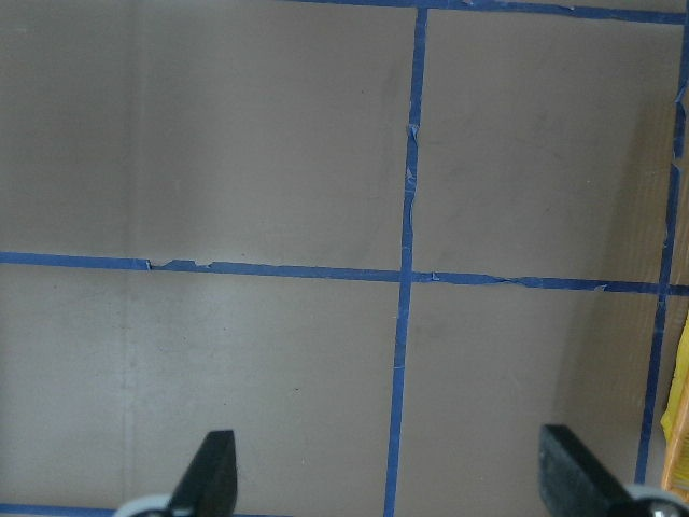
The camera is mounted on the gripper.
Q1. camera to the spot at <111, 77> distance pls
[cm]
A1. 42.8

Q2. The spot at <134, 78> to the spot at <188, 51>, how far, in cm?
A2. 5.3

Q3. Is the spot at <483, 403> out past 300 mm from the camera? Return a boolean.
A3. True

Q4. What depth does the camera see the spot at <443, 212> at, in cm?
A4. 44.4

